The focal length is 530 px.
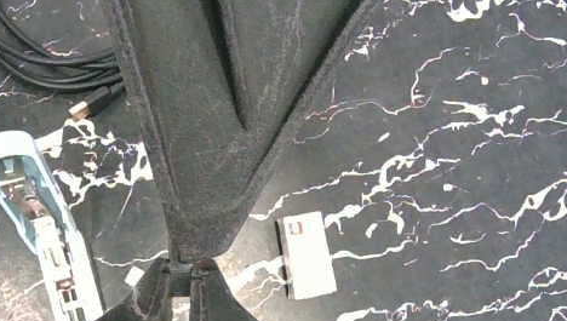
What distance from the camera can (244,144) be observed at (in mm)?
121

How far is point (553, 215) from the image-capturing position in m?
0.42

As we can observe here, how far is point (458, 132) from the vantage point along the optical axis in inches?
16.38

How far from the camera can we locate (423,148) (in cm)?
40.6

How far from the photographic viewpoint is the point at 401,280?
379 mm

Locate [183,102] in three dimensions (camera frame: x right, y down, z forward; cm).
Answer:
(-2.2, -1.3, 11.4)

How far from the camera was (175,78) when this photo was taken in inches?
4.41

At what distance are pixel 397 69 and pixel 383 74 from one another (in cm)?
1.2

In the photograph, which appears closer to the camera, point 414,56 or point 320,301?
point 320,301

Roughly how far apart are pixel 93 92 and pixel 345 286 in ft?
0.72

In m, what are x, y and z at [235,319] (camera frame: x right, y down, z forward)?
(-0.009, 0.029, 0.094)

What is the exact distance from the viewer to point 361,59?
0.41 meters

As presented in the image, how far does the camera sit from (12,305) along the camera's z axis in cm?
31.2

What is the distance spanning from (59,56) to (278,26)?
28.4 cm

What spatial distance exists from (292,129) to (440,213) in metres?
0.30

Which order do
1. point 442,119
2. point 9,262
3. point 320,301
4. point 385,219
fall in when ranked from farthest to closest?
1. point 442,119
2. point 385,219
3. point 320,301
4. point 9,262

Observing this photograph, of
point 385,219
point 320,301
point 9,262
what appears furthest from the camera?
point 385,219

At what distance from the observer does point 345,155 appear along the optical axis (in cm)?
39.0

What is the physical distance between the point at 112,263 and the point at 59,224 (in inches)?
2.10

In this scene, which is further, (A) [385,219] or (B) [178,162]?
(A) [385,219]

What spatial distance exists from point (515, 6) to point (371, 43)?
12.6 centimetres

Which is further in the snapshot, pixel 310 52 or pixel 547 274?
pixel 547 274

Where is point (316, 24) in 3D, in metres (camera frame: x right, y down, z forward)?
(0.007, -0.029, 0.119)
